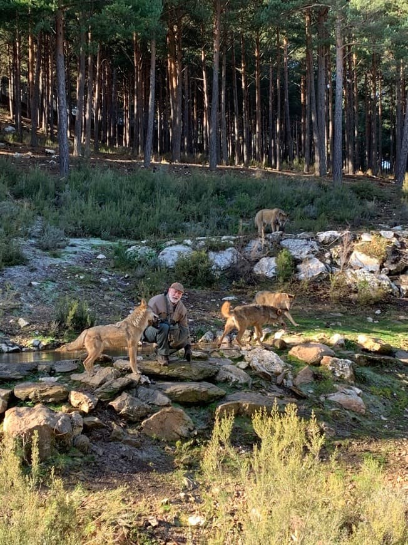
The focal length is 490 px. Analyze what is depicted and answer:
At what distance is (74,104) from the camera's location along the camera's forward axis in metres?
64.1

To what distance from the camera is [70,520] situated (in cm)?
361

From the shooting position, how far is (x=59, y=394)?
6238mm

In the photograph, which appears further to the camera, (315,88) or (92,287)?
(315,88)

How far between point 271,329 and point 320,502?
721cm

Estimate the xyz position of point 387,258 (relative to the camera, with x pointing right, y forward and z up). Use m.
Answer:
(5.46, 14.66, 0.42)

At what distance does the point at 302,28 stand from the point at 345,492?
110ft

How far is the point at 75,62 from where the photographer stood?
153ft

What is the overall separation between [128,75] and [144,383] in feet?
152

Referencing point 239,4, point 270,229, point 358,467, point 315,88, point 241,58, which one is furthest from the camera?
point 315,88

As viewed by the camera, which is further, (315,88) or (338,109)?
(315,88)

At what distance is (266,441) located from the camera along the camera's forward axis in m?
4.65

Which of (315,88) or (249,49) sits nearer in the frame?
(249,49)

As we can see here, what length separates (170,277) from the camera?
536 inches

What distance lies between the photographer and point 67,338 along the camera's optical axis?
31.6 feet

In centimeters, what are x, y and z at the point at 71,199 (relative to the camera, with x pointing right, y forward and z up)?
(-525, 1939, 288)

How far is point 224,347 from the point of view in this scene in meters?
9.13

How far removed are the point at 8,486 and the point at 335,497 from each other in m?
2.49

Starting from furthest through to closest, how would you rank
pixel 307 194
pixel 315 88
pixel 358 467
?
pixel 315 88
pixel 307 194
pixel 358 467

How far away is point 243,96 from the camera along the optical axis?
42.0m

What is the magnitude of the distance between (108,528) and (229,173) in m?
26.5

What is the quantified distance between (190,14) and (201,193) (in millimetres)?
15862

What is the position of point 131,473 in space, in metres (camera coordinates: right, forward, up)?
(-0.76, 5.16, -2.11)
